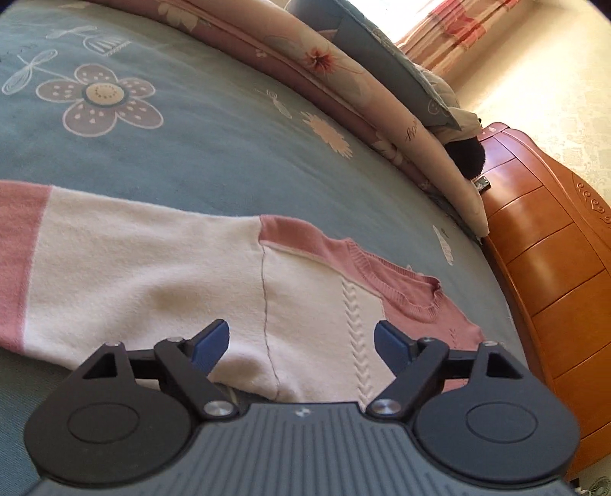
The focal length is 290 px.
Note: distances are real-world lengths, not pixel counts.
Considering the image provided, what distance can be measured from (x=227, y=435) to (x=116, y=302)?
5.15 inches

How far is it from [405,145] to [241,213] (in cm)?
68.5

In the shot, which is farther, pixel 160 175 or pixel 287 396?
pixel 160 175

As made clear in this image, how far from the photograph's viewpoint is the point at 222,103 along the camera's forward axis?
1.254ft

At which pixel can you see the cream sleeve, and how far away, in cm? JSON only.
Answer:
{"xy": [126, 267], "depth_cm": 15.8}

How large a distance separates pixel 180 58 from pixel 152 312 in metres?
0.499

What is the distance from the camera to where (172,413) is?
0.182 feet

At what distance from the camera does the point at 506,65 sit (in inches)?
54.87

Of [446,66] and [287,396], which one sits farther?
[446,66]

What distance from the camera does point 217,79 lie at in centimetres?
42.9

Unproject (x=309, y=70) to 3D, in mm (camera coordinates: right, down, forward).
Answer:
(19, -478, 613)

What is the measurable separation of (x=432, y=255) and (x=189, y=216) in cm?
50.6

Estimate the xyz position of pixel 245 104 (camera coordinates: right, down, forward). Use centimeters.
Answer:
(-9.7, -26.0, 42.8)

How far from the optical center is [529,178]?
1.023 m

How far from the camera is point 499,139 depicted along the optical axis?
1265mm

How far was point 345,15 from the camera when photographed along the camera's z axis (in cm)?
59.1

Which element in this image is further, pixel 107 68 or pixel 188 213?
pixel 107 68

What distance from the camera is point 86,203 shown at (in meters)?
0.158
